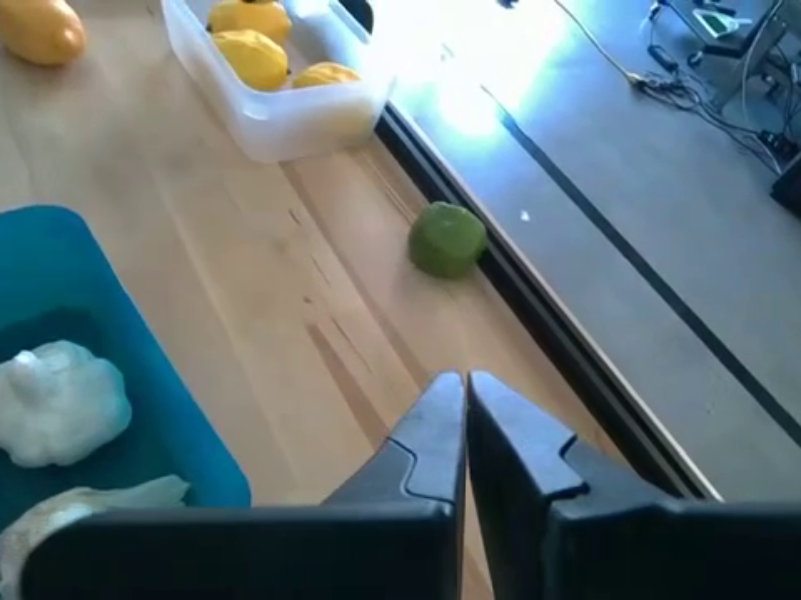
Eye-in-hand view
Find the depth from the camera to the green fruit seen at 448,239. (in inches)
14.2
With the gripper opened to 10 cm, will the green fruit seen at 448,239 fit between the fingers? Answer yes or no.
Yes
